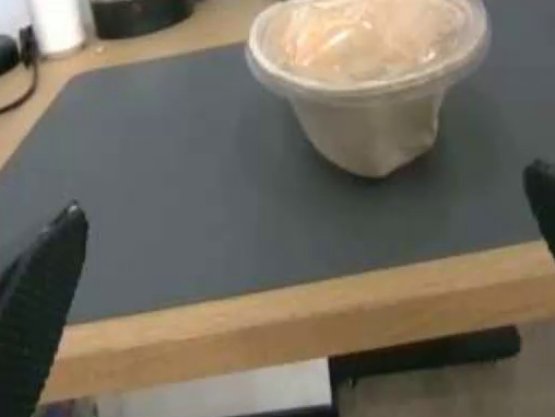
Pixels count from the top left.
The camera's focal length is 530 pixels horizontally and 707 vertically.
### What distance separates pixel <13, 268> from the camera?
About 9.2 centimetres

### From the camera, how far is pixel <404, 258>?
About 27.9 centimetres

### Determine the additional camera distance of pixel <491, 363> over pixel <248, 253>.
About 107.1 centimetres

### Quick check: how far is pixel <404, 258> from pixel <13, 268>?
About 21.8 centimetres

### Distance of pixel <430, 251> from the lens?
About 28.0 centimetres

### How far away from the viewer does pixel <9, 124> sit?
About 53.4 centimetres

### Pixel <300, 217> — depth?
About 32.3 centimetres

